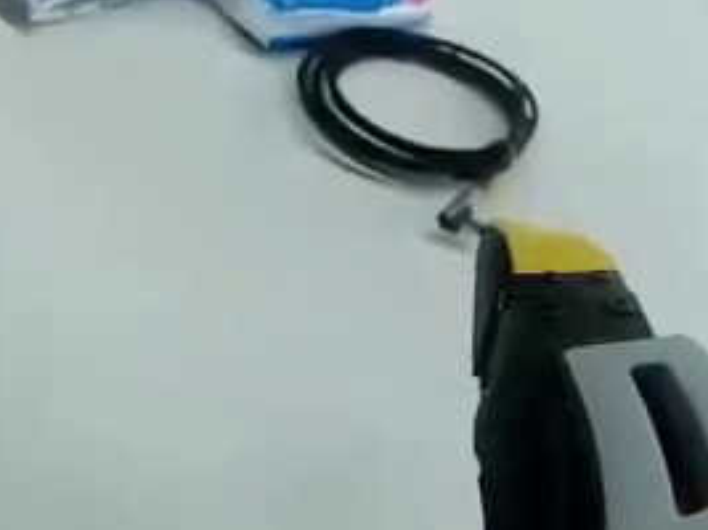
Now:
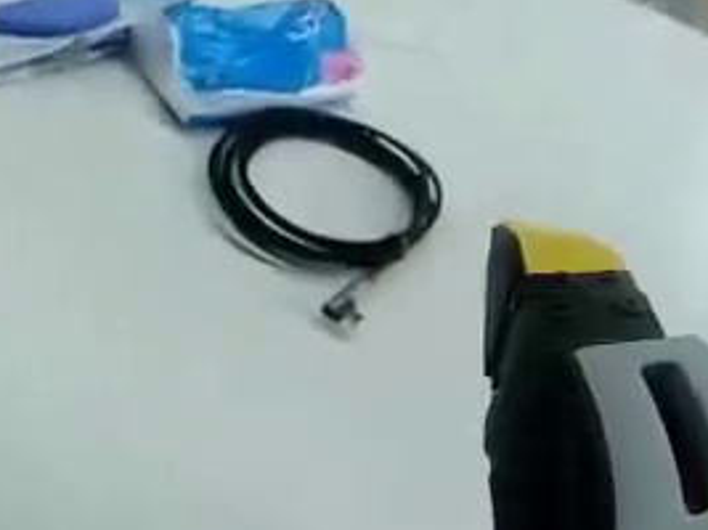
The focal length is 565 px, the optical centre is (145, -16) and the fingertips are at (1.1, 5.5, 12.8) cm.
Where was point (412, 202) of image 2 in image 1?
[508, 117]
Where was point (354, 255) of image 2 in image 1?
[458, 166]
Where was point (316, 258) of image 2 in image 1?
[420, 170]
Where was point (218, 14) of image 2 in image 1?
out of view
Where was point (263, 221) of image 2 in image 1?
[361, 135]
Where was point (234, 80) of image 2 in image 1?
[312, 0]
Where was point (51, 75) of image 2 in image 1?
[118, 8]
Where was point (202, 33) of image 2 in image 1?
out of view
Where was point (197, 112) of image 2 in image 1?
[277, 34]
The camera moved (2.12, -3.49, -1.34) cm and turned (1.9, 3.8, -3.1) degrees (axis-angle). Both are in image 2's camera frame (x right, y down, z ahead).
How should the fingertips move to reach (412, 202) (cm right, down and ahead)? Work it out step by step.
Match in image 1: (508, 117)
Lens distortion: too large to triangulate
Estimated depth ≈ 27.7 cm
Right of the camera ≈ 15.1 cm
Down from the camera ≈ 12.3 cm
From the fingertips = (right, down, depth) - fingertips = (15.1, 12.3, 27.7) - (1.1, 5.5, 12.8) = (14.0, 6.8, 14.9) cm
Is that point where the fingertips would close? no
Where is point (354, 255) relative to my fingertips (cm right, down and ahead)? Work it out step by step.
Match in image 1: (458, 166)
Lens distortion: too large to triangulate
Estimated depth ≈ 23.7 cm
Right of the camera ≈ 10.1 cm
Down from the camera ≈ 13.1 cm
From the fingertips = (right, down, depth) - fingertips = (10.1, 13.1, 23.7) - (1.1, 5.5, 12.8) = (9.0, 7.6, 10.9) cm
Is that point where the fingertips would close? no
